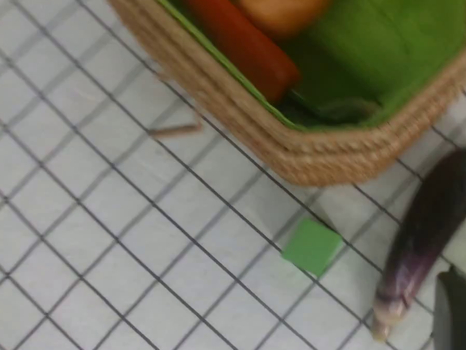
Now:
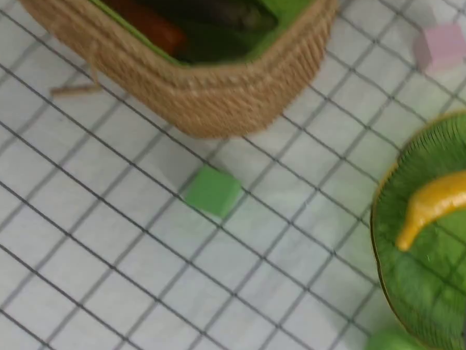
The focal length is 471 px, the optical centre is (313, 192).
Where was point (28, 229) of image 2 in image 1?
[119, 270]
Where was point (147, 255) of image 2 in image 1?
[238, 308]
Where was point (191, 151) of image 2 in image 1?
[290, 193]
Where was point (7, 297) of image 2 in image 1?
[97, 343]
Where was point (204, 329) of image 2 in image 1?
out of view
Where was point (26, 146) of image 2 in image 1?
[122, 178]
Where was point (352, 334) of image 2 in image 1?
out of view
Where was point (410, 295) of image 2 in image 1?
out of view
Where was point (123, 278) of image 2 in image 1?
[212, 332]
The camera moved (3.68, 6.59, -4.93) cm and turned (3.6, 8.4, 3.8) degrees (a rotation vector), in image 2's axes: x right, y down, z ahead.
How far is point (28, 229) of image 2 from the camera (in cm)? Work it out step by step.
Match in image 1: (119, 270)
Lens distortion: small
With the camera's turn undone = (119, 270) rotated by (-3.6, -8.4, -3.8) degrees = (36, 324)
Disparity in y = 324 - 229 = 95 px
Pixels from centre = 324 - 192 = 132 px
Depth = (focal length × move down - pixels from centre × move ahead) / disparity = (471 × 6.59 - 132 × (-4.93)) / 95 = (3103.89 - (-650.76)) / 95 = 3754.65 / 95 = 39.5 cm
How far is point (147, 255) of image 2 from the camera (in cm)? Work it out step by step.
Match in image 1: (238, 308)
Lens distortion: small
With the camera's turn undone = (238, 308) rotated by (-3.6, -8.4, -3.8) degrees = (172, 352)
Disparity in y = 352 - 255 = 97 px
Pixels from centre = 352 - 192 = 160 px
Depth = (focal length × move down - pixels from centre × move ahead) / disparity = (471 × 6.59 - 160 × (-4.93)) / 97 = (3103.89 - (-788.8)) / 97 = 3892.69 / 97 = 40.1 cm
